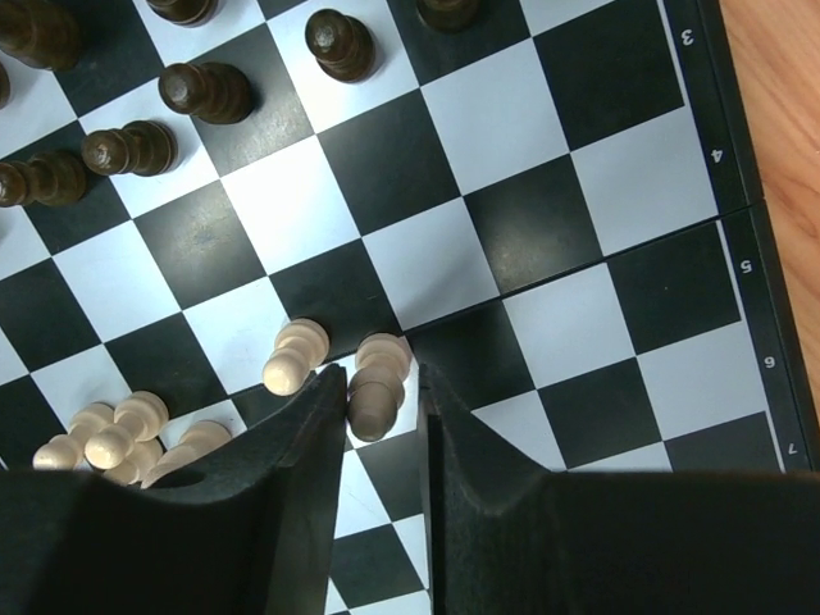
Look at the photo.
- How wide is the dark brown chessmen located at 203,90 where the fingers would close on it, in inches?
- 0.5 inches
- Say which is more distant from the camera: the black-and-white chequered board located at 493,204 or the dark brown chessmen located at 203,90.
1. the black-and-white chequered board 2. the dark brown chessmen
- 1.
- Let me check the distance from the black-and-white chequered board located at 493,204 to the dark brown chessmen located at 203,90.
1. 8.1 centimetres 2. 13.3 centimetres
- 1.
